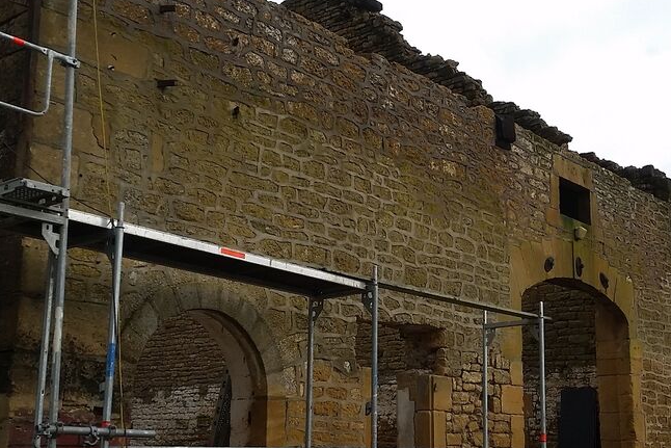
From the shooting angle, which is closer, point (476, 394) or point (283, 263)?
point (283, 263)

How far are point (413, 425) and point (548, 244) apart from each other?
295 centimetres

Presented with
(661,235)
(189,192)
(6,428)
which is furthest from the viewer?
(661,235)

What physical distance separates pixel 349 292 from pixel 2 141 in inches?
98.8

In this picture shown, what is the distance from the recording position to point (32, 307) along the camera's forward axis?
5774 mm

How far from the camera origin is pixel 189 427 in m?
13.4

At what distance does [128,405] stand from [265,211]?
74.1 inches

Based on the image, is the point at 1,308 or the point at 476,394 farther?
the point at 476,394

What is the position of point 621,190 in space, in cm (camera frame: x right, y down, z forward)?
(368, -43, 1198)

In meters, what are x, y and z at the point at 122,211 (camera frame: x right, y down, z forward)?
(-1.07, -0.06, 4.86)

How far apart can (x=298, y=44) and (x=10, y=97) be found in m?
2.53

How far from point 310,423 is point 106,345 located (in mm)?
1548

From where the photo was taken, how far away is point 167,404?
13905 millimetres

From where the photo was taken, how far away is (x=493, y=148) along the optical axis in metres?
9.92

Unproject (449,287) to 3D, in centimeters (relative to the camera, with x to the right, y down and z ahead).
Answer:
(108, 60, 888)

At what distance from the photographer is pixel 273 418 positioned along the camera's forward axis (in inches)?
275

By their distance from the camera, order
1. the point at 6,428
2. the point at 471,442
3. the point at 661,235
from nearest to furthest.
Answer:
the point at 6,428
the point at 471,442
the point at 661,235

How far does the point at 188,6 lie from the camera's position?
7100mm

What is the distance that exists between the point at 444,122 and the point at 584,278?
9.35 ft

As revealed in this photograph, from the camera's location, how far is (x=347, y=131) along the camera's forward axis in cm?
814

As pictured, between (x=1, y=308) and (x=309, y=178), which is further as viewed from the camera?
(x=309, y=178)

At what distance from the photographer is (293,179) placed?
7558mm

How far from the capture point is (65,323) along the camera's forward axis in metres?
5.92
